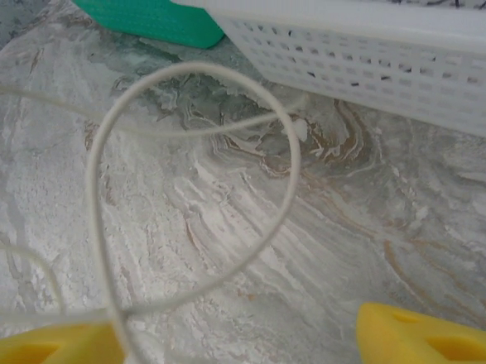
The teal basket near (x=162, y=20) sits, compared with the white basket near (x=425, y=64), to the left in the photo.
Against the white basket near (x=425, y=64), in depth from the camera, the teal basket near (x=162, y=20) is farther.
Gripper direction (vertical, image) to get closer to the white basket near (x=425, y=64): up.
